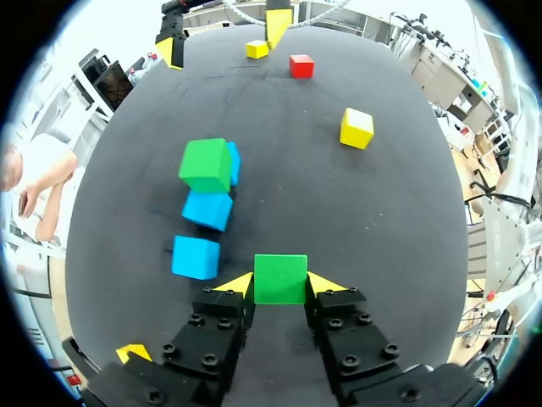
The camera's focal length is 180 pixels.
Input: Which is the far one, the stacked green cube seen at (x=205, y=165) or point (x=291, y=319)?
Output: point (x=291, y=319)
Input: depth check: point (x=251, y=251) beyond point (x=237, y=113)?
Output: no
Input: Looking at this photo, is point (x=157, y=91) or the held green cube seen at (x=279, y=278) farther from where the picture was taken?
Output: point (x=157, y=91)
Input: How far apart are the stacked green cube seen at (x=205, y=165) and the held green cube seen at (x=279, y=278) in real space, point to point? In millimeters, please.
Output: 85 mm
Input: does the camera sit more than 300 mm from point (x=168, y=180)
Output: no
Input: Let me know the depth of point (x=356, y=159). In millimeters, please.
Output: 179 mm
Input: Distance of point (x=168, y=180) relative to point (x=251, y=251)? In millimeters, please.
Output: 122 mm
Input: What's the camera's distance to point (x=398, y=328)? In millimeters, please.
Output: 123 mm
